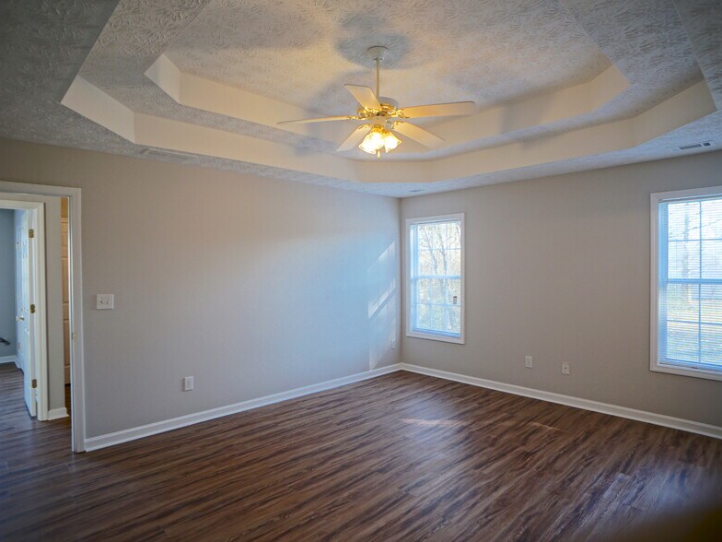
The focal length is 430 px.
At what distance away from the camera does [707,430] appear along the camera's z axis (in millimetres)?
3660

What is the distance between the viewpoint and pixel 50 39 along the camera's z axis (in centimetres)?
178

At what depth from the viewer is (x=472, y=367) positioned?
17.3 ft

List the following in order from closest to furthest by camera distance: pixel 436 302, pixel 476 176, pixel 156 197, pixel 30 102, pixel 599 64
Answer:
1. pixel 30 102
2. pixel 599 64
3. pixel 156 197
4. pixel 476 176
5. pixel 436 302

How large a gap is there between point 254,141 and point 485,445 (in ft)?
10.8

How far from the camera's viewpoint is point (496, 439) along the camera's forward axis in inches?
142

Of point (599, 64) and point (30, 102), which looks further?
point (599, 64)

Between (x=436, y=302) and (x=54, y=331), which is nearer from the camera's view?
(x=54, y=331)

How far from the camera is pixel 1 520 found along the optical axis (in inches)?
96.7

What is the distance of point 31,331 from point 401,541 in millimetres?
4086

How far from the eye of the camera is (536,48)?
2.68 m

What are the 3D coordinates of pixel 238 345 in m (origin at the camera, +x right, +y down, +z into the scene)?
(-1.23, 0.75, 4.29)

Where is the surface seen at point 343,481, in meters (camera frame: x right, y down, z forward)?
(-0.12, 1.43, 2.91)

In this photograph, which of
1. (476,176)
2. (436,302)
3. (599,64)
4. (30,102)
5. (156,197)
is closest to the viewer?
(30,102)

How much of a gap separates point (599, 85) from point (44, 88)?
3.59 metres

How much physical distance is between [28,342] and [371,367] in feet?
12.5

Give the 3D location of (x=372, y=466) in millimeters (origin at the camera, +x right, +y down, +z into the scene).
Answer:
(82, 1424, 3118)

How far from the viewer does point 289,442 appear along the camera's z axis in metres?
3.55

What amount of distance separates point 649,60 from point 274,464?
358 centimetres

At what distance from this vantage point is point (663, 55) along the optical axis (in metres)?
2.46

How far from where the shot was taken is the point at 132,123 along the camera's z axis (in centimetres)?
324

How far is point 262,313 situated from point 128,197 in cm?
167

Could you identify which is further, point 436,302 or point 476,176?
point 436,302
